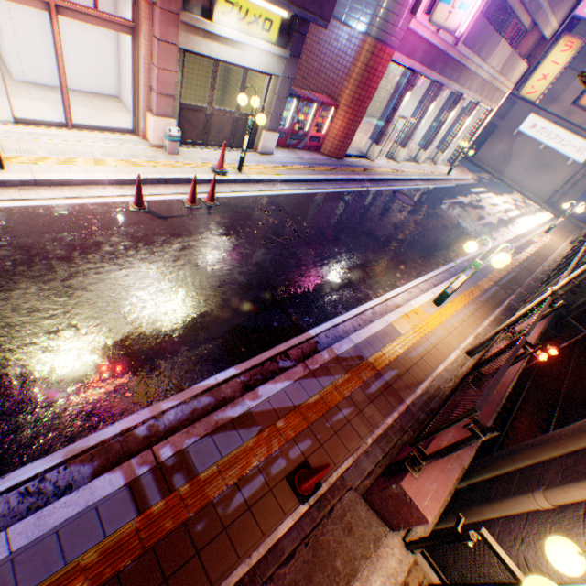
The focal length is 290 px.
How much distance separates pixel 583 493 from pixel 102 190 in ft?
32.4

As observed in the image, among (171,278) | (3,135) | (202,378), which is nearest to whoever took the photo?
(202,378)

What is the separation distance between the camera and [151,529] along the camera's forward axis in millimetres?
3227

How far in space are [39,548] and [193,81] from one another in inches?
525

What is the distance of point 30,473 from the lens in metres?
3.35

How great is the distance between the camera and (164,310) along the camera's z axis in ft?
17.8

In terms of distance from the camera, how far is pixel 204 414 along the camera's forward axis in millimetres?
4430

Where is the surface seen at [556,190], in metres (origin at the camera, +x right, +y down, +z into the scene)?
(23.85, -9.25, 26.55)

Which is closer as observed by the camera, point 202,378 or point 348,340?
point 202,378

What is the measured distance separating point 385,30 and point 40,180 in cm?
1249

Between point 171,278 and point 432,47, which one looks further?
point 432,47

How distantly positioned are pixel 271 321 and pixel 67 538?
4.13m

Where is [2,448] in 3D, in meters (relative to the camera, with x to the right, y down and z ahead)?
(-3.38, 1.80, 3.41)

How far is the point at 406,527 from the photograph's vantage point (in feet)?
12.0

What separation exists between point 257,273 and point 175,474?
173 inches

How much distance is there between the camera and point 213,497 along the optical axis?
3623 millimetres

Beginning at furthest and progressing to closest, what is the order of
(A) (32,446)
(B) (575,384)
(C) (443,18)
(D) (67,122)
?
(B) (575,384) → (C) (443,18) → (D) (67,122) → (A) (32,446)

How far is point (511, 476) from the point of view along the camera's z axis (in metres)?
5.08

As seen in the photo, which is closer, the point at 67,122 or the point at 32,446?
the point at 32,446

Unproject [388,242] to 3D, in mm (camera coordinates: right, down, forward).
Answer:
(3500, -1859, 10719)

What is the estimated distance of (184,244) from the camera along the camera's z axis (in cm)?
679

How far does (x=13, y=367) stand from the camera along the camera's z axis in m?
3.98

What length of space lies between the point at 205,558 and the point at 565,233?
2918 centimetres
